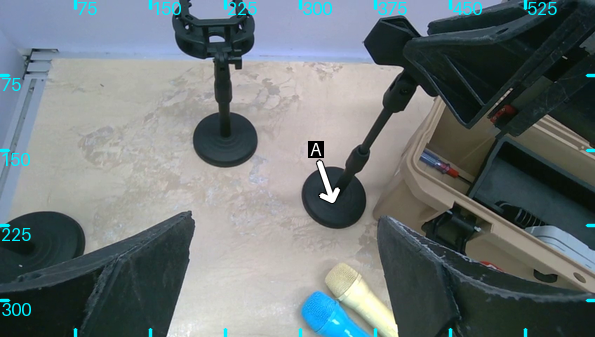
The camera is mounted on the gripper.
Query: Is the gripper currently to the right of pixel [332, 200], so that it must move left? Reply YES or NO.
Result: NO
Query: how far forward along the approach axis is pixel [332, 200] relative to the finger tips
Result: Still 214 millimetres.
